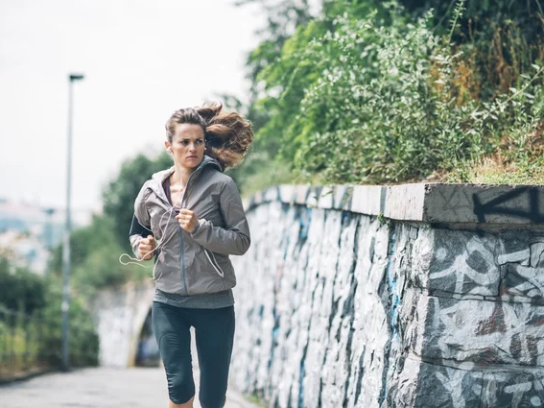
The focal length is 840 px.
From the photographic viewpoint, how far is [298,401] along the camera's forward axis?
7.14 meters

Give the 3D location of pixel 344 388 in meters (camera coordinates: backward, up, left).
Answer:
(-5.72, -1.26, -0.50)

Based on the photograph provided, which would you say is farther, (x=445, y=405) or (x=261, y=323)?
(x=261, y=323)

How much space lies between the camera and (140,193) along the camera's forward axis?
460 cm

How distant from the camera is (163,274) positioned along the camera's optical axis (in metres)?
4.42

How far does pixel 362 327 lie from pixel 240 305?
676cm

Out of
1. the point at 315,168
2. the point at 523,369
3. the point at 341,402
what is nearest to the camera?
the point at 523,369

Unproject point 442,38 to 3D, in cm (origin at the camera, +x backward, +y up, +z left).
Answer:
(-627, 124, -128)

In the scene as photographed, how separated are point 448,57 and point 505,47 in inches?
59.4

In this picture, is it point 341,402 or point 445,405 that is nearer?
point 445,405

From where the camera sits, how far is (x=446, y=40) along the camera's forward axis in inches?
245

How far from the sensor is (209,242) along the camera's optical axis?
425 cm

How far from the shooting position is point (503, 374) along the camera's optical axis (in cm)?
418

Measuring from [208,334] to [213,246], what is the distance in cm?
48

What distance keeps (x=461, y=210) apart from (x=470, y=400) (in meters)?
0.95

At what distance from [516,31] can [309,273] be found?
271 cm

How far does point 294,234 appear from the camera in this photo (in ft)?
27.2

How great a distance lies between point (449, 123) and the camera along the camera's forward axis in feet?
18.8

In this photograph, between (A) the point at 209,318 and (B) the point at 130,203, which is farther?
(B) the point at 130,203

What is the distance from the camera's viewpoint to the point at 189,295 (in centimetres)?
435

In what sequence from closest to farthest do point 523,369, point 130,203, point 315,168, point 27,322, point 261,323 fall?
point 523,369 → point 315,168 → point 261,323 → point 27,322 → point 130,203

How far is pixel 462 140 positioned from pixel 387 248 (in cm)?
120

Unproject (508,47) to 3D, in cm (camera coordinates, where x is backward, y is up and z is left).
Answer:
(-727, 136, -206)
